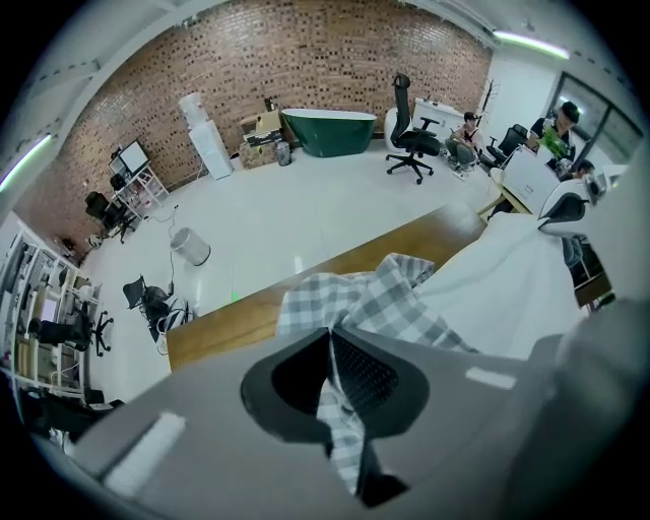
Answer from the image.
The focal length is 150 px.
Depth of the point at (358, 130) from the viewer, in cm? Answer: 169.3 cm.
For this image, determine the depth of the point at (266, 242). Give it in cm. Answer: 128.3 cm.
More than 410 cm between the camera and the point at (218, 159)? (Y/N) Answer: N.
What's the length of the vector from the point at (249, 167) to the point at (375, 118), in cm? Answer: 191.9 cm.
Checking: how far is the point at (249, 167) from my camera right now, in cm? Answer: 193.3 cm.
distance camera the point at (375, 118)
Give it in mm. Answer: 1643 mm.
